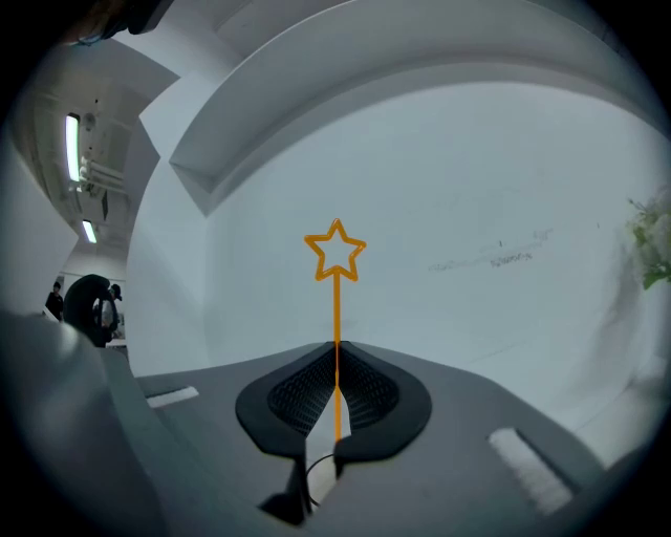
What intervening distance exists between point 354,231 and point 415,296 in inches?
3.80

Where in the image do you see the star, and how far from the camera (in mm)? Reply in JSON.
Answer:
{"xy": [337, 253], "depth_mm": 186}

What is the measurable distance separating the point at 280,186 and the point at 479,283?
308mm

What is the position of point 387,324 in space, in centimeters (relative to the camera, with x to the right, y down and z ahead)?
(5.2, 6.1, 15.2)

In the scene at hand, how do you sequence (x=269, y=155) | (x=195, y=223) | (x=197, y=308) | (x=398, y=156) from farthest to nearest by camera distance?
(x=195, y=223) → (x=197, y=308) → (x=269, y=155) → (x=398, y=156)

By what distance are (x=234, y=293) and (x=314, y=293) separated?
18.5cm

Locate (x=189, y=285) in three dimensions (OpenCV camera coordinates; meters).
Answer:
(-0.378, 0.053, 0.318)

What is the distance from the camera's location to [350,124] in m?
0.205

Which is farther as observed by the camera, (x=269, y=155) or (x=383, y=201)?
(x=269, y=155)

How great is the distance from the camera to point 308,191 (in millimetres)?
219

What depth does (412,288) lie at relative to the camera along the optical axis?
0.480 feet

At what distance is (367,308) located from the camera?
0.535 ft

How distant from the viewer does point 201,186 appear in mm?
386

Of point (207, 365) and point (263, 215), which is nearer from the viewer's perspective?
point (263, 215)

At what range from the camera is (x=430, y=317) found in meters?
0.135

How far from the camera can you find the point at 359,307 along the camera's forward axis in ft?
0.548

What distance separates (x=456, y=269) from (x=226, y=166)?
0.612 m

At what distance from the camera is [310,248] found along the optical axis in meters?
0.202
